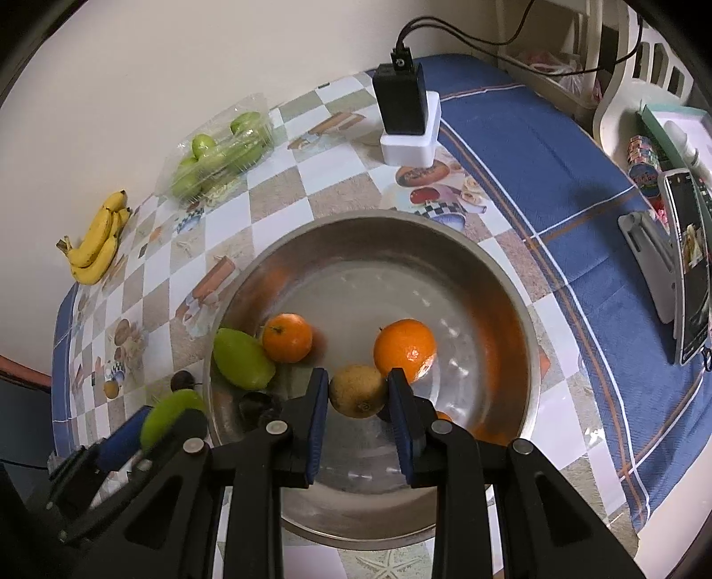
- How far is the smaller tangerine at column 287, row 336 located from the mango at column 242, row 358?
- Around 3.6 cm.
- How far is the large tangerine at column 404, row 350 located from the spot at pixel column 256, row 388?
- Around 11.5 cm.
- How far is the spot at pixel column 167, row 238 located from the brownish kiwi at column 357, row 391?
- Around 35.8 cm.
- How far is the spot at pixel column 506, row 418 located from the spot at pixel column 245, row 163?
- Around 37.3 cm.
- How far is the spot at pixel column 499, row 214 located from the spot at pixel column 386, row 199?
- Around 10.1 cm.
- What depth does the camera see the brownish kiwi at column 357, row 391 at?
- Around 11.2 cm.
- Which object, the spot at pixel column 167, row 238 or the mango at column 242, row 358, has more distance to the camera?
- The spot at pixel column 167, row 238.
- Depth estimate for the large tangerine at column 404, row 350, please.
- Around 15.0 cm.
